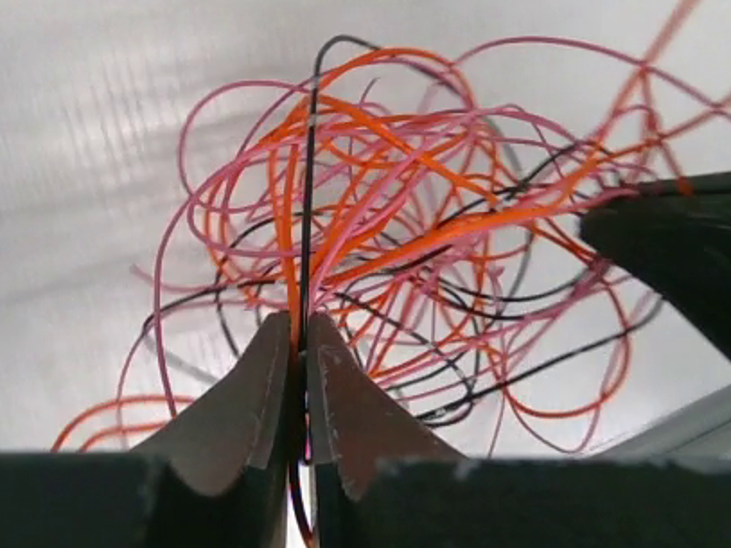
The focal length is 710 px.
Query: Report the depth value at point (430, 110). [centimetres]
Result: about 28.6 centimetres
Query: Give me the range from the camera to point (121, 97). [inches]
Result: about 9.1 inches
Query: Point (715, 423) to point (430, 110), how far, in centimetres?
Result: about 24.4 centimetres
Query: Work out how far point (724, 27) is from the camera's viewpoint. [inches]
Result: about 13.8 inches
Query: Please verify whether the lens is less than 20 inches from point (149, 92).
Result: yes
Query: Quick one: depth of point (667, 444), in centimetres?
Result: about 38.3 centimetres
